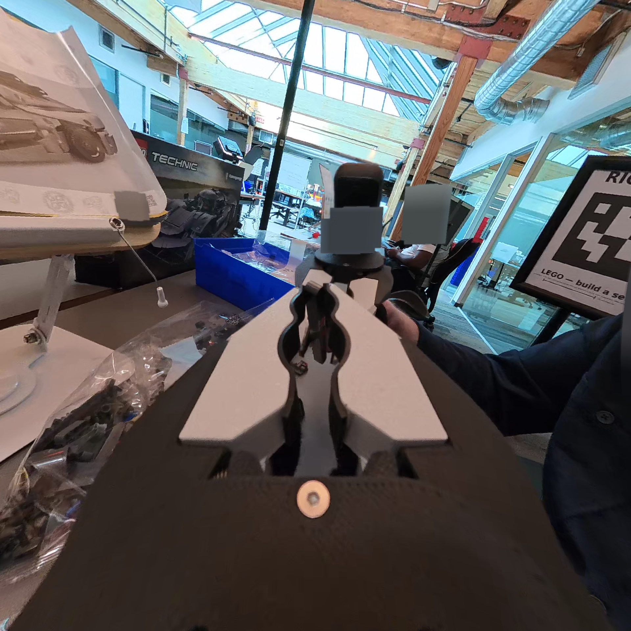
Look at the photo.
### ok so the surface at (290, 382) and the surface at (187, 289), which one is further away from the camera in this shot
The surface at (187, 289)

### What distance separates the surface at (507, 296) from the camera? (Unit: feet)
Approx. 12.3 feet

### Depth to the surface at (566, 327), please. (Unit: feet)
Approx. 12.5 feet

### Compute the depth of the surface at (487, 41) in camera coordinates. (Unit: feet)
Approx. 10.0 feet

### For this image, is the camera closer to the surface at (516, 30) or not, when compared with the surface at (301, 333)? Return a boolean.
False

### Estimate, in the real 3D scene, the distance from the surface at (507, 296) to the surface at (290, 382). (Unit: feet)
Approx. 15.1 feet

